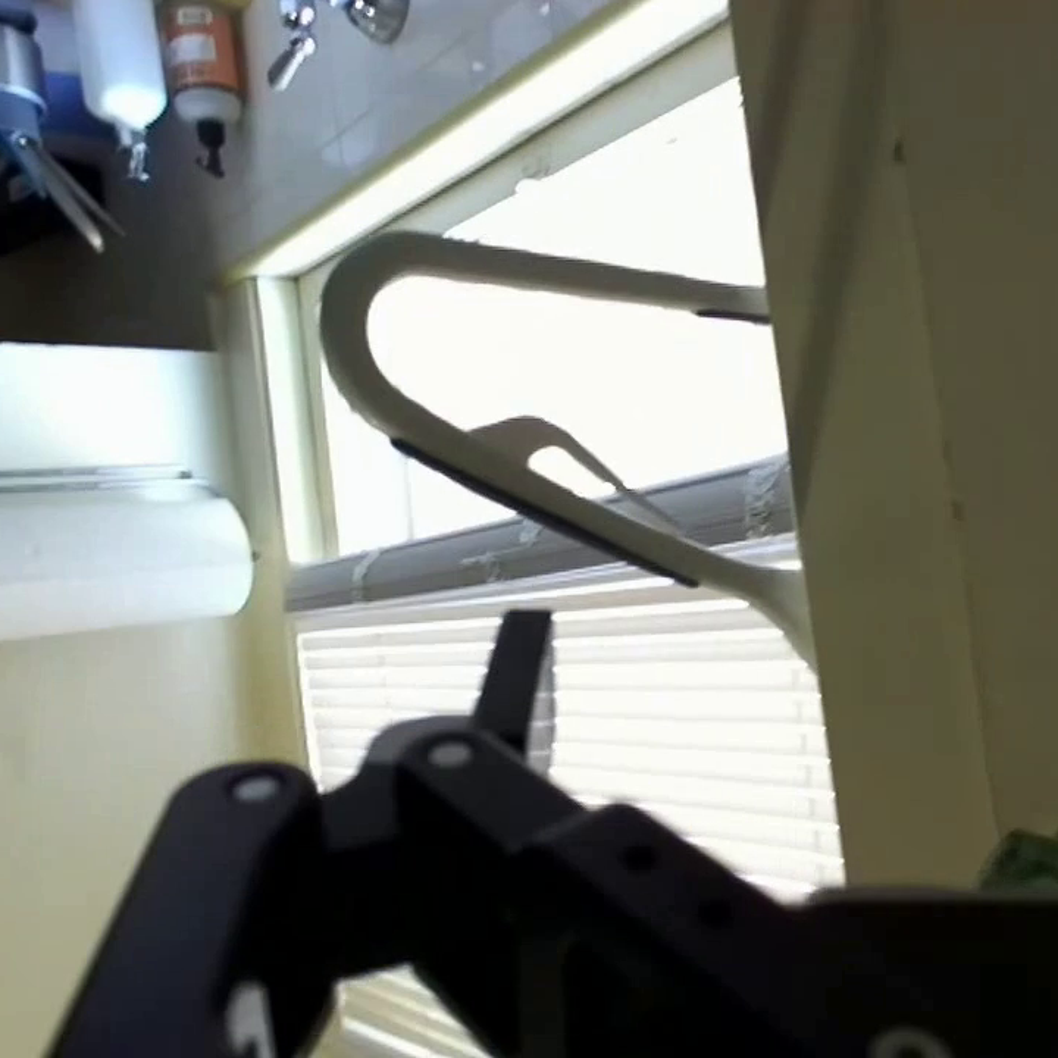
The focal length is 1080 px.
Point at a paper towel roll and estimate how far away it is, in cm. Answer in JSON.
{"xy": [49, 567], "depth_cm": 104.8}
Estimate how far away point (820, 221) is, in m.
0.26
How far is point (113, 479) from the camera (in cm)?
120.7
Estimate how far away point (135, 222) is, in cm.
142.7
